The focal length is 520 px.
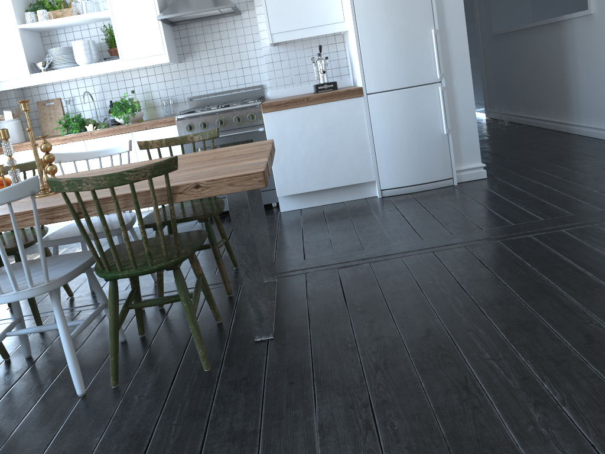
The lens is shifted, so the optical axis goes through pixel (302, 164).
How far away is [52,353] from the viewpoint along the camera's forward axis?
7.69ft

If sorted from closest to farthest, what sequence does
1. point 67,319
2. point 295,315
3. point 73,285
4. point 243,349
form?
point 243,349 → point 295,315 → point 67,319 → point 73,285

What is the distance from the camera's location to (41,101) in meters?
4.74

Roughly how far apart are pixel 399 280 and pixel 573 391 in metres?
1.03

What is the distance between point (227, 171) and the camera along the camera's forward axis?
6.58ft

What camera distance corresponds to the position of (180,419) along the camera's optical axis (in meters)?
1.70

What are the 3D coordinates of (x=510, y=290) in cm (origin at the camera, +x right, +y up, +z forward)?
(89, -53, 221)

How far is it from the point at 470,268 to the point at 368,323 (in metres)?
0.67

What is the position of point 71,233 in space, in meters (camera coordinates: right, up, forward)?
(-1.18, -0.35, 2.65)

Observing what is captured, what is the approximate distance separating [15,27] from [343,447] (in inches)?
166

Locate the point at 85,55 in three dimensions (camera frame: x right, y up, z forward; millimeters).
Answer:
(-1812, 917, 4355)

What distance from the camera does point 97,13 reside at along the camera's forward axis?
427 centimetres

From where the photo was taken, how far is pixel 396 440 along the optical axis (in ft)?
4.71

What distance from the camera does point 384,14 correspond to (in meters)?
3.85

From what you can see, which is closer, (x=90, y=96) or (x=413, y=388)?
(x=413, y=388)

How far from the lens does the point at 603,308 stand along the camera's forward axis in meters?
1.93

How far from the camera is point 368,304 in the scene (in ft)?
7.53

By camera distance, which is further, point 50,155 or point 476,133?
point 476,133

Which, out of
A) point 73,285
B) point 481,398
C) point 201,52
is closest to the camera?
point 481,398

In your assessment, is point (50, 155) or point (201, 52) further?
point (201, 52)

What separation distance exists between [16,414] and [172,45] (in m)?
3.32

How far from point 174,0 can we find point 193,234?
120 inches

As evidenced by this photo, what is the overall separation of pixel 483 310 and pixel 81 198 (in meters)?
1.62
